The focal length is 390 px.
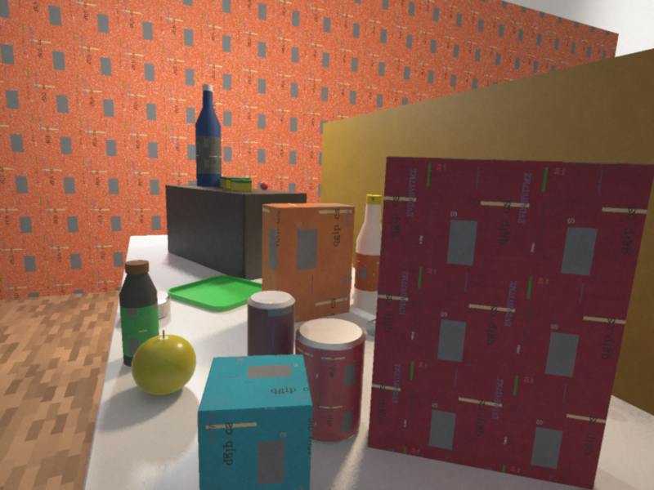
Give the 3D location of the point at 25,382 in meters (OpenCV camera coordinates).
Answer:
(-1.220, 0.558, 1.564)

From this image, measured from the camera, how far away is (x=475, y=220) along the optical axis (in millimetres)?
332

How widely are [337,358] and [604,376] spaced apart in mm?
232

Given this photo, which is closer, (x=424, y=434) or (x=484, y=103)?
(x=424, y=434)

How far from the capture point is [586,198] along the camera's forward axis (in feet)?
1.017

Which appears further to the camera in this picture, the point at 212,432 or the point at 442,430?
the point at 442,430

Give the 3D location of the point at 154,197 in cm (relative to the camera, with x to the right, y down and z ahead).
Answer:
(-121.6, -33.6, 271.6)

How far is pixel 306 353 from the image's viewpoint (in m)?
0.382

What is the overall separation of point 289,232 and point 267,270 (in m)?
0.087

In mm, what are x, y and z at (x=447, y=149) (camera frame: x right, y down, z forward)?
(324, -256, 1039)

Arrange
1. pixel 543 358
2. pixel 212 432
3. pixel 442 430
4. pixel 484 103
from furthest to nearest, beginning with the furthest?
pixel 484 103
pixel 442 430
pixel 543 358
pixel 212 432

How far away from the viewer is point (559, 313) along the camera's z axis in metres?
0.330

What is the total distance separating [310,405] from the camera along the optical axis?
25.2 cm

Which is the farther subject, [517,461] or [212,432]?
[517,461]

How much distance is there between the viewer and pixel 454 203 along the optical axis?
333mm

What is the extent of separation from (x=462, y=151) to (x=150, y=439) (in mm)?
909

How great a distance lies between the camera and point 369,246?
763mm

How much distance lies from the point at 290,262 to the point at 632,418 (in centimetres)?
51.1

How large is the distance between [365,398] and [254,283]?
19.47 inches

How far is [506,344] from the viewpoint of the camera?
0.344 m

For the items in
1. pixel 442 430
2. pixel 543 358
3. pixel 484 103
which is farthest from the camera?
pixel 484 103

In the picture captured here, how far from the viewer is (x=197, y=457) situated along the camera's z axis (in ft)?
1.215

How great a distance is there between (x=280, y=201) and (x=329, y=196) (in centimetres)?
74.2
